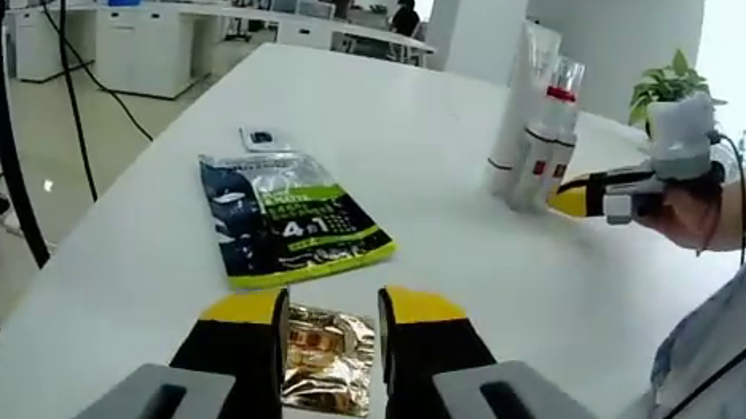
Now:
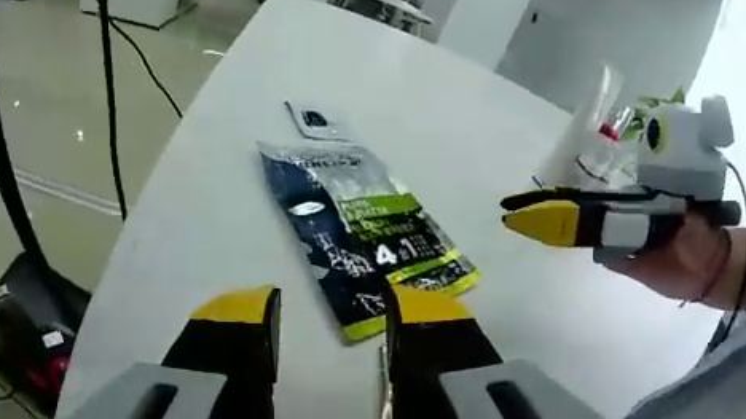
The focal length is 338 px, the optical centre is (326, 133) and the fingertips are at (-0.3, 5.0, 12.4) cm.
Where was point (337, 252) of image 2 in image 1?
[249, 229]
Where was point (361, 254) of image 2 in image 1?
[271, 230]
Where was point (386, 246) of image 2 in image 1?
[296, 222]
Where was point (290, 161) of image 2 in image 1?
[227, 167]
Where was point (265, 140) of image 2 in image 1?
[207, 154]
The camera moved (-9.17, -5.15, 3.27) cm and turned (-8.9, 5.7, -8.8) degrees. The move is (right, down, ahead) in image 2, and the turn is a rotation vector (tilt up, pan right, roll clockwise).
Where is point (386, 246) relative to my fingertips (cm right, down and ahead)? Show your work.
Same point in image 1: (296, 222)
Lens distortion: small
Corrected for the turn = (296, 222) rotated by (8.9, -5.7, 8.8) degrees = (254, 161)
Shift in x = 254 - 386 = -132 px
Pixels from centre = 254 - 326 = -72 px
Depth = (focal length * move right - pixels from centre * move ahead) / shift = (338 * (-9.17) - (-72) * 3.27) / (-132) = (-3099.46 - (-235.44)) / (-132) = -2864.02 / (-132) = 21.7 cm
Right of the camera ~ 4.0 cm
Down from the camera ~ 7.6 cm
Offset = (right, down, depth) - fingertips = (4.0, 7.6, 21.7) - (-0.3, 5.0, 12.4) = (4.3, 2.6, 9.3) cm
Would closing now pinch that exact spot? no
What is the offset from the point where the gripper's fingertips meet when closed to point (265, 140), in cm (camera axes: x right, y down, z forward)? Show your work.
Same point in image 1: (207, 154)
Lens distortion: small
Corrected for the turn = (207, 154) rotated by (8.9, -5.7, 8.8) degrees = (169, 79)
Shift in x = 169 - 265 = -96 px
Pixels from centre = 169 - 326 = -157 px
Depth = (focal length * move right - pixels from centre * move ahead) / shift = (338 * (-9.17) - (-157) * 3.27) / (-96) = (-3099.46 - (-513.39)) / (-96) = -2586.07 / (-96) = 26.9 cm
Right of the camera = (x - centre x) * depth / focal length = (265 - 326) * 26.9 / 338 = -4.9 cm
Down from the camera = (y - centre y) * depth / focal length = (140 - 133) * 26.9 / 338 = 0.6 cm
Offset = (right, down, depth) - fingertips = (-4.9, 0.6, 26.9) - (-0.3, 5.0, 12.4) = (-4.6, -4.4, 14.5) cm
Would closing now pinch that exact spot? no
